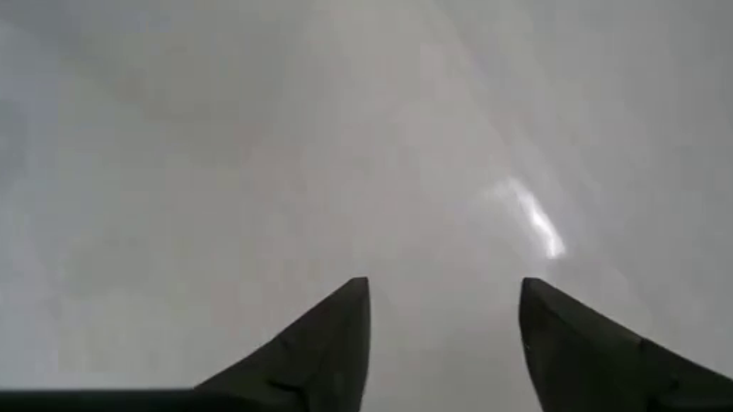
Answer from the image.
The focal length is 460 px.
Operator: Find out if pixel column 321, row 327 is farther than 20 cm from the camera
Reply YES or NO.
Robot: NO
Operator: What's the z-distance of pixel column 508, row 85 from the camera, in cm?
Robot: 25.6 cm, roughly.
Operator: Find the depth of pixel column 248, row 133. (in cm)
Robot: 29.4 cm.
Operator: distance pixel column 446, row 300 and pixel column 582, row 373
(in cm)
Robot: ~16.4 cm
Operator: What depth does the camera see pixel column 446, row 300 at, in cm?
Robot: About 23.3 cm from the camera.
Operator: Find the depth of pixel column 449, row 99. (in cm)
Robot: I'd say 26.3 cm.
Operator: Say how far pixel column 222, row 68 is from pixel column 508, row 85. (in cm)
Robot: Just about 18.7 cm.
